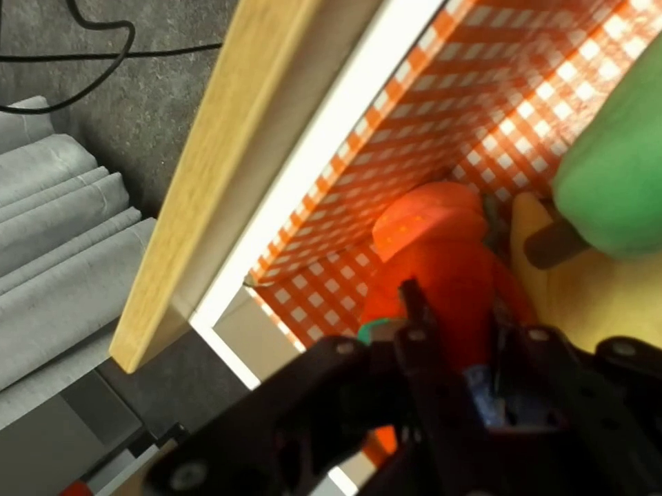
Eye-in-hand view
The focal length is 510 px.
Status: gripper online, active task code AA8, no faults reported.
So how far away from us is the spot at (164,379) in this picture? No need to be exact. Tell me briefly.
About 93 in from the camera.
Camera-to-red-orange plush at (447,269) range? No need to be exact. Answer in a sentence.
Its depth is about 6 in.
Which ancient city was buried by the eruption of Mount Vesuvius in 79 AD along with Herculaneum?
Pompeii was buried by that eruption along with Herculaneum.
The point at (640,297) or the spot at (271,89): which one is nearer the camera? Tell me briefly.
the spot at (271,89)
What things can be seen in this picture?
A checkered-lined box holding soft-looking red-orange, green and yellow items, a dark gripper, a black cable and some grey rolled or folded material.
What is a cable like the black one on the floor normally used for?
Carrying power or data
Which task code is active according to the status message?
The active task code is AA8.
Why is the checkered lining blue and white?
It's actually orange and white.
